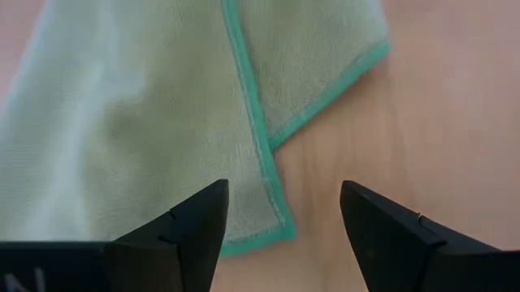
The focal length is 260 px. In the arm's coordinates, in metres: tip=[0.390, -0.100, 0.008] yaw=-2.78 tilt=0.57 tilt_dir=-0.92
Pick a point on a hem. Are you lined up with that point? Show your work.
Hem: at (260, 146)
Spot straight below the gripper: (289, 195)
Gap right in the picture ≈ -0.014 m
Gap up in the picture ≈ 0.023 m
Picture right, in the arm's axes = (cos(yaw), sin(yaw)) = (cos(-2.78), sin(-2.78)) = (-0.935, -0.354)
Picture up, in the arm's axes = (-sin(yaw), cos(yaw)) = (0.354, -0.935)
Move = gap right · picture right + gap up · picture up = -0.014 · (-0.935, -0.354) + 0.023 · (0.354, -0.935) = (0.021, -0.017) m
Target = tip + move = (0.390, -0.100) + (0.021, -0.017) = (0.411, -0.117) m
Distance to move = √(0.021² + (-0.017)²) = 0.027 m
Lined up (within 0.02 m)? 0.027 ≥ 0.02, so no
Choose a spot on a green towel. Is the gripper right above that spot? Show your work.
Green towel: at (130, 139)
Spot straight below the gripper: (289, 195)
Gap right in the picture ≈ -0.086 m
Gap up in the picture ≈ 0.030 m
Picture right, in the arm's axes = (cos(yaw), sin(yaw)) = (cos(-2.78), sin(-2.78)) = (-0.935, -0.354)
Picture up, in the arm's axes = (-sin(yaw), cos(yaw)) = (0.354, -0.935)
Move = gap right · picture right + gap up · picture up = -0.086 · (-0.935, -0.354) + 0.030 · (0.354, -0.935) = (0.091, 0.002) m
Target = tip + move = (0.390, -0.100) + (0.091, 0.002) = (0.481, -0.098) m
Distance to move = √(0.091² + 0.002²) = 0.091 m
Lined up (within 0.02 m)? 0.091 ≥ 0.02, so no
